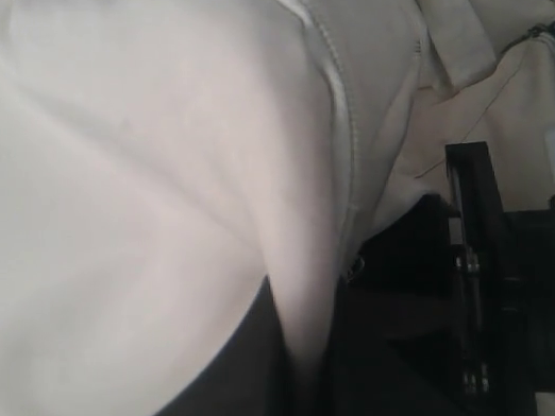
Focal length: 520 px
point x=240, y=359 / point x=257, y=414 distance (cm) ... 1.5
point x=282, y=384 to point x=371, y=361 straight line (cm) ... 1.4
Euclidean point x=375, y=346–point x=346, y=335 (cm) ... 0.5
distant one of point x=257, y=414, point x=346, y=335 ... point x=346, y=335
